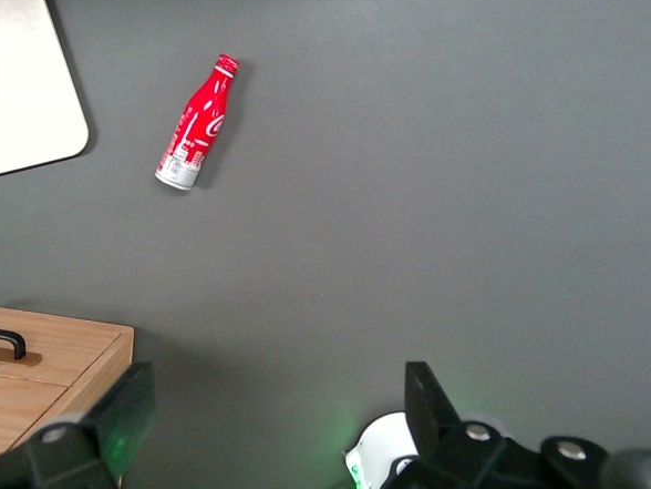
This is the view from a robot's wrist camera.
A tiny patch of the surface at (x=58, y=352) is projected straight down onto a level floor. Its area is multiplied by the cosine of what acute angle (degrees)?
86 deg.

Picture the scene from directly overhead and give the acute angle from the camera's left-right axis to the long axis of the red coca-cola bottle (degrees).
60 deg.

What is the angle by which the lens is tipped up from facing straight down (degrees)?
13 deg.

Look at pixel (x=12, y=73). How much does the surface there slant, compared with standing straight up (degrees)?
89 deg.

